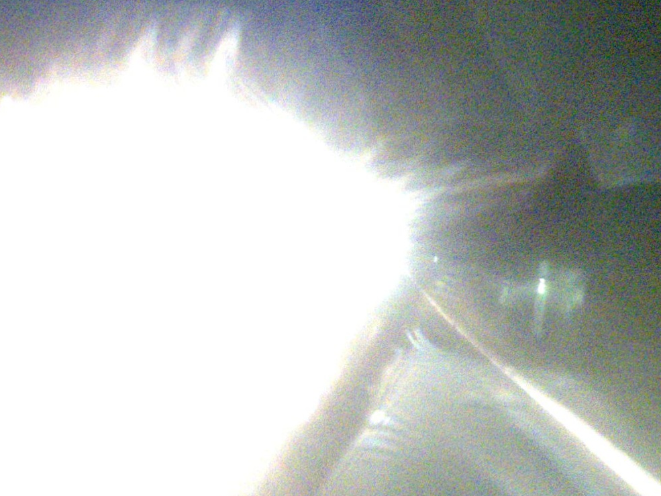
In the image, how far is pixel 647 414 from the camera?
625 inches

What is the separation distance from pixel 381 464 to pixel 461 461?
30.7 inches

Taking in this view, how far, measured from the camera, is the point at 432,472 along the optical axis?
13.4m

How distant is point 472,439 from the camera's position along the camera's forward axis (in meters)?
15.8

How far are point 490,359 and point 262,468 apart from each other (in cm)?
1105

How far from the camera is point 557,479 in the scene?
13.3 meters

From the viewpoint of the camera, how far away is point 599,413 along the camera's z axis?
16461mm

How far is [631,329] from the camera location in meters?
26.4

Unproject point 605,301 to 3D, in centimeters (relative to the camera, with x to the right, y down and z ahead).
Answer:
(384, 73, 3204)

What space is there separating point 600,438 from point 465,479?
314cm

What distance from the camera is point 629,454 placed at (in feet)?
47.2

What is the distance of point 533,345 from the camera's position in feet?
80.2

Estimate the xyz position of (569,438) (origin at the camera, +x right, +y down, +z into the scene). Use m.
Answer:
(1.65, 1.31, 15.86)

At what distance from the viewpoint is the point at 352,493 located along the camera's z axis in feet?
41.1

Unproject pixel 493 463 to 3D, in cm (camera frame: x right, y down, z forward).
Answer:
(102, 133, 1433)
